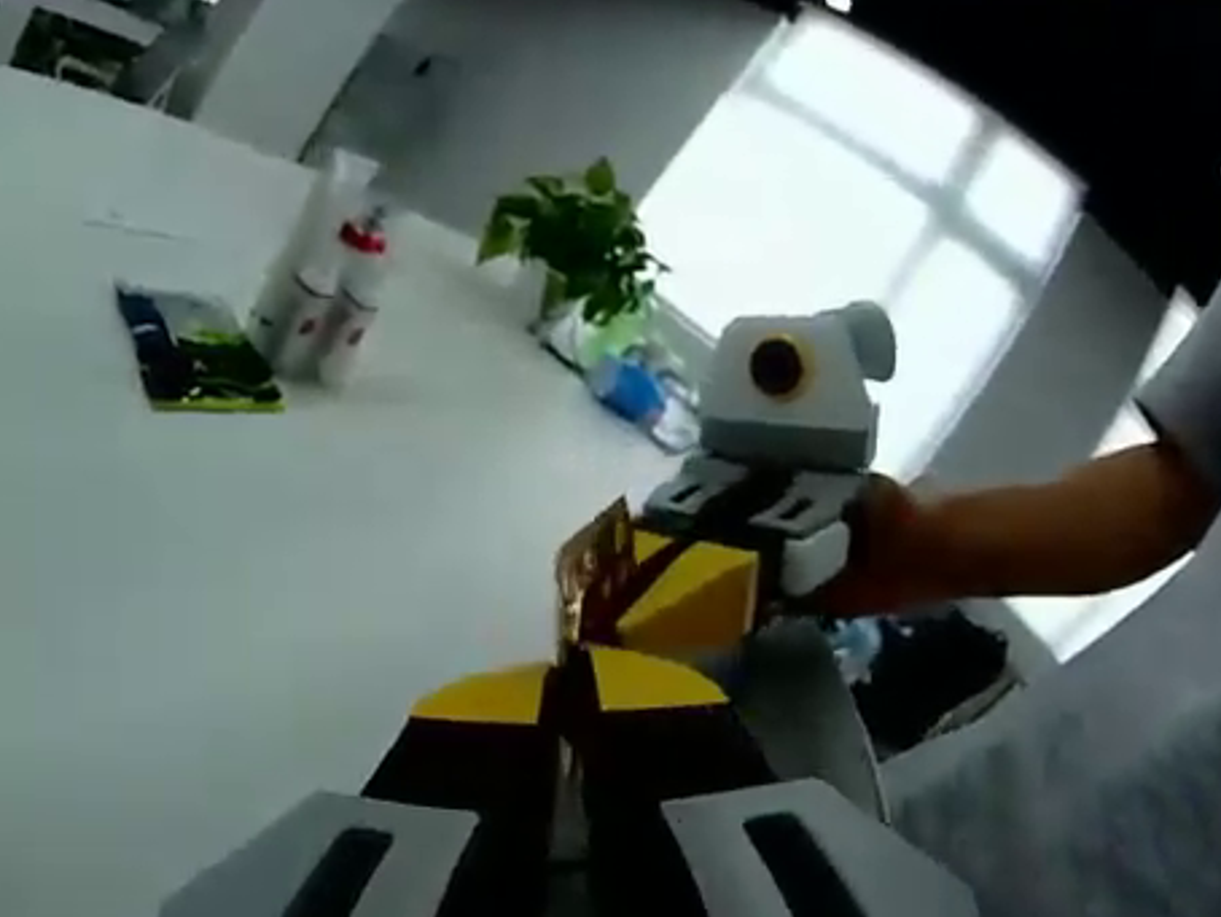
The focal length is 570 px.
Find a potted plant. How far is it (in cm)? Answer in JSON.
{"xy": [579, 229], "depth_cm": 109.0}
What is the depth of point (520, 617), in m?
0.374
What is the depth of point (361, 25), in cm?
238.9
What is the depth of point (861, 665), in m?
1.330
